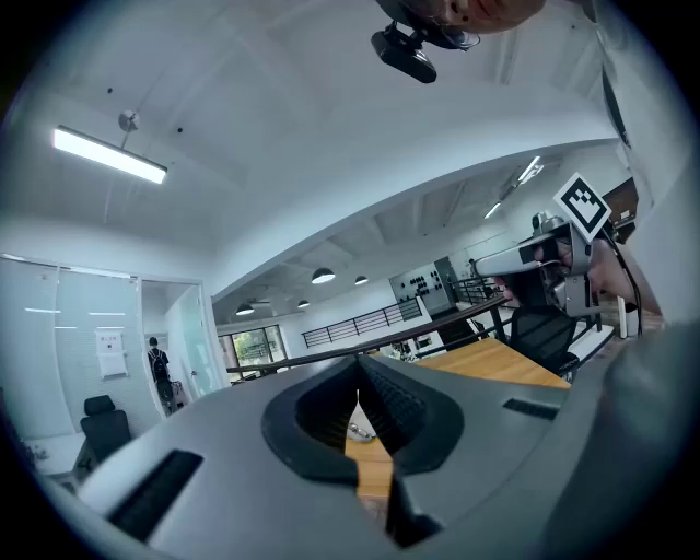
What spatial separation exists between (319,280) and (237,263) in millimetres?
1729

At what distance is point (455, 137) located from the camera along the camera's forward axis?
3.901 ft

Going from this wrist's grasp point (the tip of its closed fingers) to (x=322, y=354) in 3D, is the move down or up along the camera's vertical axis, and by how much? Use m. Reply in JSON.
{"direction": "down", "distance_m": 0.736}

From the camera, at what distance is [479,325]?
461.8 centimetres

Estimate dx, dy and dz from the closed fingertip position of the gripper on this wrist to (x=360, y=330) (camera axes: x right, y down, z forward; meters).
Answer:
(0.348, 2.351, 7.152)

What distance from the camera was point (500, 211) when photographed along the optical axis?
19.486 feet

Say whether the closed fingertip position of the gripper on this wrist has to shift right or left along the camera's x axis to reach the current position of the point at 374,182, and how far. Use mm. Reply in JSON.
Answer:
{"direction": "right", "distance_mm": 204}

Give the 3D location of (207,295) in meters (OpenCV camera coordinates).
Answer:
(-2.231, 0.278, 2.052)

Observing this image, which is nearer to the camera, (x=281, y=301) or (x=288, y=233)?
(x=288, y=233)

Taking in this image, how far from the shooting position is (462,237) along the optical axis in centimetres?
652.0

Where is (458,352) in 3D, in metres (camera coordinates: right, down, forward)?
(0.808, 0.571, 1.068)

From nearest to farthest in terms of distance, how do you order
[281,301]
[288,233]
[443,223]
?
[288,233], [281,301], [443,223]

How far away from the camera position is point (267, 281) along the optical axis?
18.801ft

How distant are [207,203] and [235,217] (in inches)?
25.35

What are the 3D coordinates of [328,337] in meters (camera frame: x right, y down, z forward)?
(-1.137, 2.849, 7.574)

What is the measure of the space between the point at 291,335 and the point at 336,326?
7.262ft

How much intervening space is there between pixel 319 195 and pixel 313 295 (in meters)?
6.454

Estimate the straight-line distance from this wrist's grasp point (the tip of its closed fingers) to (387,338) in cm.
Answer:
141.7

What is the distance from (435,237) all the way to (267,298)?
23.720 ft

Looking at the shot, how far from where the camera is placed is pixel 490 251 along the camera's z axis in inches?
244.24

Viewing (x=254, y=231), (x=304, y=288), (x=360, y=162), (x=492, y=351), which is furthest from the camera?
(x=304, y=288)

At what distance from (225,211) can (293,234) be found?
1.661 m

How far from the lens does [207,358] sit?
72.18 inches

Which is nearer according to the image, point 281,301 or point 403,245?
point 281,301

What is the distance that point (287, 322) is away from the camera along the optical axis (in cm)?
745.3

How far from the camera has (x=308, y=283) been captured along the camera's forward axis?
752.2 cm

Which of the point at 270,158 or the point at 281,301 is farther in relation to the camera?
the point at 281,301
